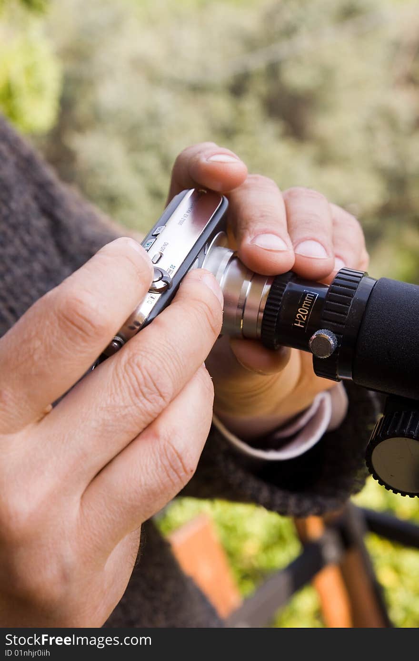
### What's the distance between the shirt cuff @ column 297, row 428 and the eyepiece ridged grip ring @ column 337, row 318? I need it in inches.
approx. 4.1 inches

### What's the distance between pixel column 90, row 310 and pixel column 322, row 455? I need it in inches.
approx. 7.0 inches

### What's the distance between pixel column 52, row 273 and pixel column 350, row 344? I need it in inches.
approx. 6.5 inches

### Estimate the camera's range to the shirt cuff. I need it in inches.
approx. 15.9 inches

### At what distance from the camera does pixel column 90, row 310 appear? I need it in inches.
approx. 10.3 inches

